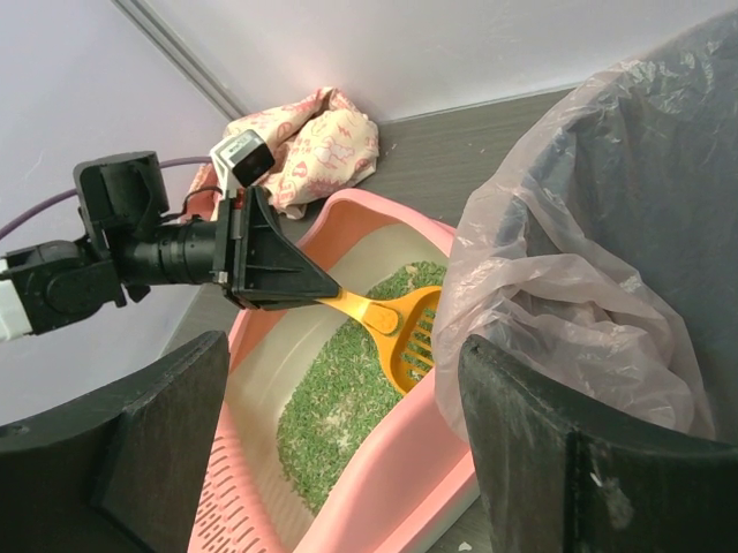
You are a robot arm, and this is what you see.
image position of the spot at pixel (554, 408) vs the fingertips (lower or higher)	lower
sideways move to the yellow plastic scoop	right: 40 mm
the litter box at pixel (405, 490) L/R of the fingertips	right
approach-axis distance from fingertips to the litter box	23 mm
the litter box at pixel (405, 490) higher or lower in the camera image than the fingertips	lower
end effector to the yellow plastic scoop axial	155 mm
